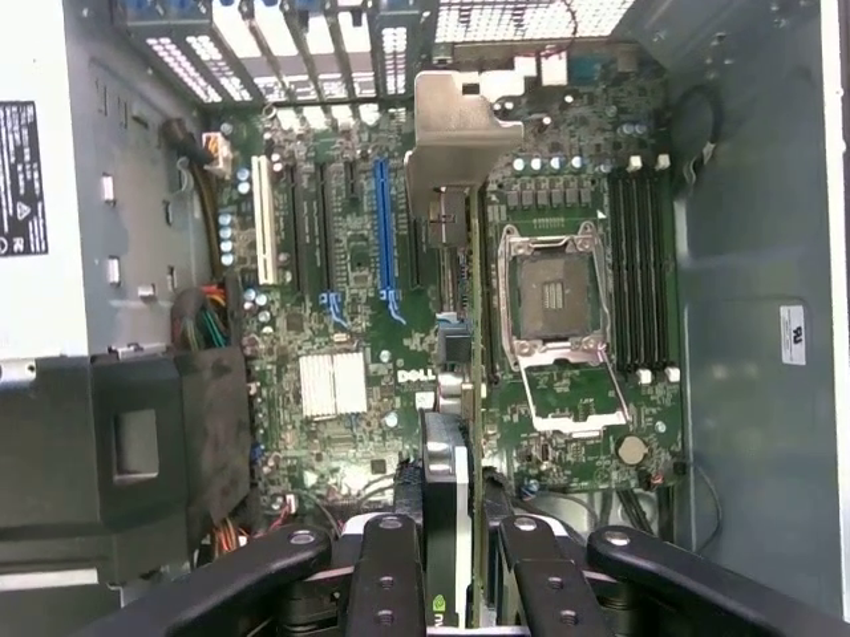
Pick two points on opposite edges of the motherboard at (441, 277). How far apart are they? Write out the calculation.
True size ~ 30.2 cm
Opposite edges: (244, 290), (673, 263)
Apparent size = sqrt((673 - 244)**2 + (290 - 263)**2) = 430 px
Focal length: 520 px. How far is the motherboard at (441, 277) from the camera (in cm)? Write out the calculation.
Depth = focal length * true size / apparent size = 520 * 30.2 / 430 = 36.5 cm
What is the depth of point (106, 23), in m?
0.25
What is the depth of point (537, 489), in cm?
37.1
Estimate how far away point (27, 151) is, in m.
0.22
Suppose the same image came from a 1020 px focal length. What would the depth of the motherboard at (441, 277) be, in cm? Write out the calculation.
Depth = focal length * true size / apparent size = 1020 * 30.2 / 430 = 71.6 cm
